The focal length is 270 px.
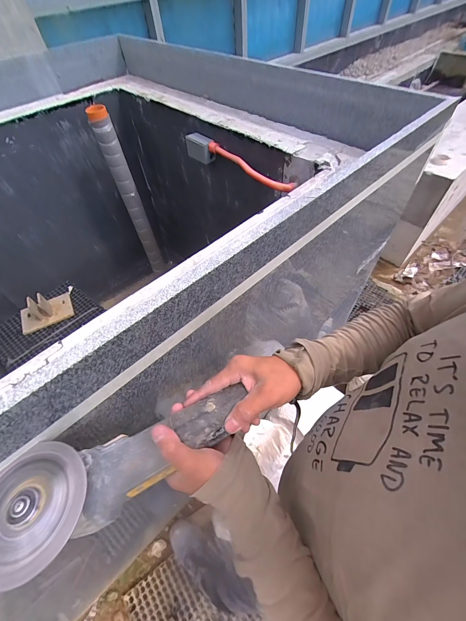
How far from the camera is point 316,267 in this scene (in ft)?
6.472

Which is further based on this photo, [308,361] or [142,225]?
[142,225]

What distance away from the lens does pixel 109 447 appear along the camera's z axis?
0.984ft

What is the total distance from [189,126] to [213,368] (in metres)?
0.964

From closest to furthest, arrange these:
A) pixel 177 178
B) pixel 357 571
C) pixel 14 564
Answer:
pixel 357 571 < pixel 14 564 < pixel 177 178

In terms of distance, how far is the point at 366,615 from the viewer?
6.29 inches

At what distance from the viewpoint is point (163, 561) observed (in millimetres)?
1071

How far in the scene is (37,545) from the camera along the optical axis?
0.750 feet

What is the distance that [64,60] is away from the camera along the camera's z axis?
1084 mm

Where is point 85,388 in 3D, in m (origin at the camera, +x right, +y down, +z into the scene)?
(-0.155, 0.082, 0.280)

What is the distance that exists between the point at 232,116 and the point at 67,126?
75.6 centimetres

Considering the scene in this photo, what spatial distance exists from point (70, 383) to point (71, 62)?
147.3 cm

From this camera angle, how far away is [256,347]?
1.408 m

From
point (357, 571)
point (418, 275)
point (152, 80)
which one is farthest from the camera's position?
point (418, 275)

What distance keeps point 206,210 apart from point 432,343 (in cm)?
126.5

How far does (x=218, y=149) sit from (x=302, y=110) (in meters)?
0.300

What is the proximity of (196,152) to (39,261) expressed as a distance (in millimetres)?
1072

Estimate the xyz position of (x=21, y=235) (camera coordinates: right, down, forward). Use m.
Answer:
(-1.050, -0.372, 1.329)

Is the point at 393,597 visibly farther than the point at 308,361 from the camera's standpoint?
No

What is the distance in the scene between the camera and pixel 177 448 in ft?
0.891

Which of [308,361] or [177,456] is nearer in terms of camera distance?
[177,456]

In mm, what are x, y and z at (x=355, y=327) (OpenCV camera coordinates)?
(178, 25, 388)

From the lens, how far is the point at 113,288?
6.092 ft
